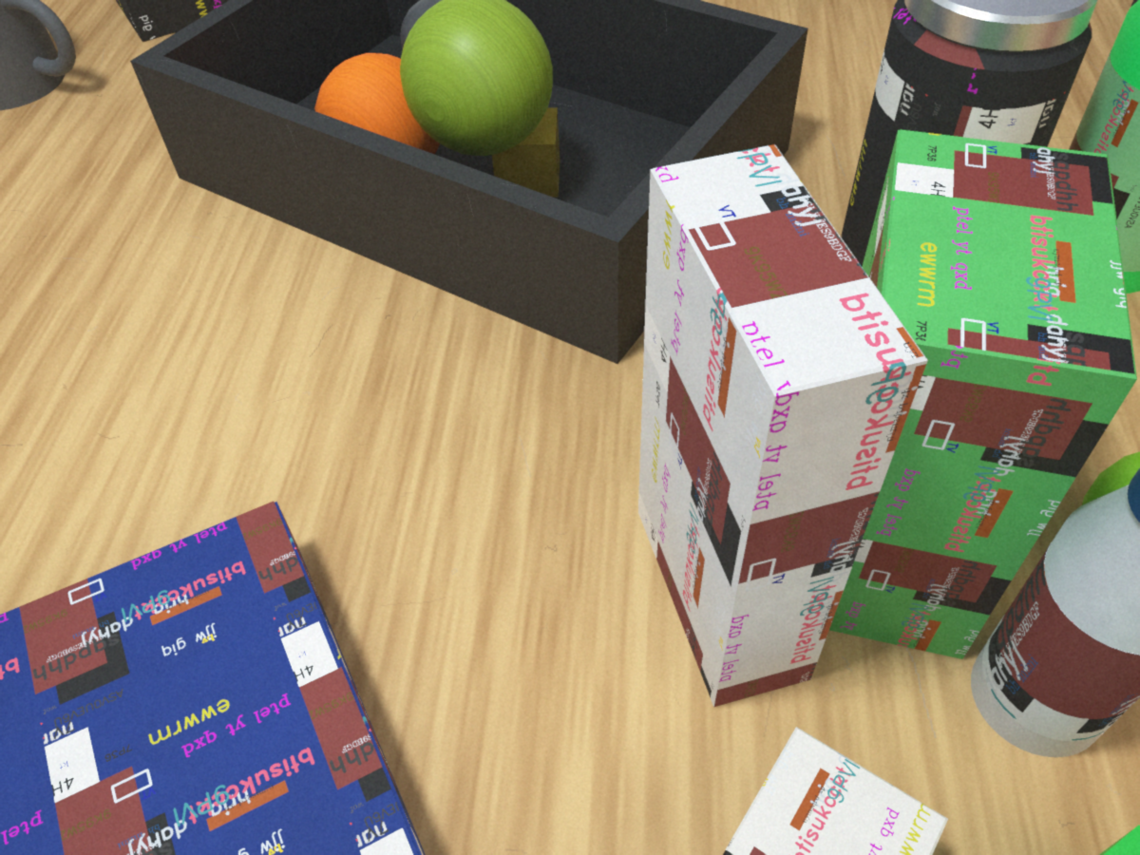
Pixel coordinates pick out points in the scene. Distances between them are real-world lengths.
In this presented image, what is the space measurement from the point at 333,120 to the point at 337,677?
10.93 inches

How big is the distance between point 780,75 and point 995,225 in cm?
25.6

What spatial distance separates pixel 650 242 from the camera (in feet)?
0.961

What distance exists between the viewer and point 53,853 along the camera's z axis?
29.5 centimetres

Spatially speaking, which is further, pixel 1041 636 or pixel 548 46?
pixel 548 46

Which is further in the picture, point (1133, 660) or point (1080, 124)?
point (1080, 124)

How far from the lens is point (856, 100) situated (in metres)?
0.599

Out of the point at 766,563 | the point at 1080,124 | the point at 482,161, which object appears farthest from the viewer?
the point at 482,161

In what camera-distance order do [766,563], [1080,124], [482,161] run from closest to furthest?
[766,563]
[1080,124]
[482,161]

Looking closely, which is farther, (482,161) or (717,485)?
(482,161)

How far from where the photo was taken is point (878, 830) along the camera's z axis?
287 mm

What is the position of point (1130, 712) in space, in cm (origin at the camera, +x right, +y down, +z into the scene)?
(20.1, 10.3, 34.7)

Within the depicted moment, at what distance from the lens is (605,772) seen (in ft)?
1.115

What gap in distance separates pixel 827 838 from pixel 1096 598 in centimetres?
10.4

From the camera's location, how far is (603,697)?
0.357 metres

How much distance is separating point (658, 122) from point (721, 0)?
161mm

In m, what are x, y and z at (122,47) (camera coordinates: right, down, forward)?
(-0.311, -0.264, 0.670)

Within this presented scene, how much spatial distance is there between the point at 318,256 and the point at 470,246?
10.6 centimetres

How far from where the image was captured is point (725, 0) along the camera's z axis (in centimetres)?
68.3

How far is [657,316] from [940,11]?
0.194 meters

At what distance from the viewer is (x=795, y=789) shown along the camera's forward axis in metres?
0.296

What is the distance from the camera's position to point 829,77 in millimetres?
616

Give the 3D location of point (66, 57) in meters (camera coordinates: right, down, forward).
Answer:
(-0.314, -0.231, 0.602)
